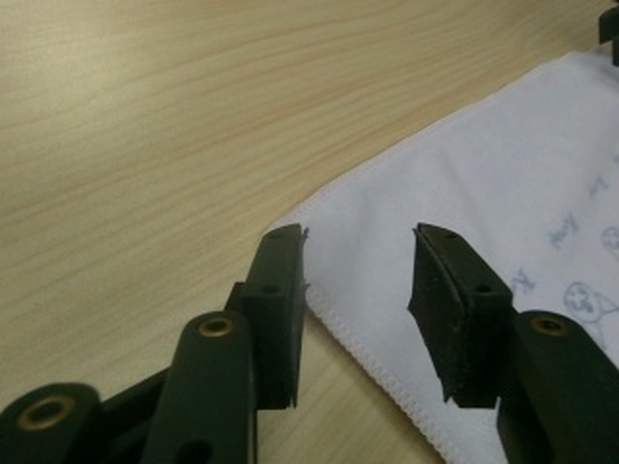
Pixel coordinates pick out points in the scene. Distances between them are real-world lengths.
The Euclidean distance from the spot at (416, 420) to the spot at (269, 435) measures 0.049 m.
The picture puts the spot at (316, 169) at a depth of 0.186 m.
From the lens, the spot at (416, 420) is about 0.137 m away.
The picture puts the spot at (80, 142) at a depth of 0.161 m.
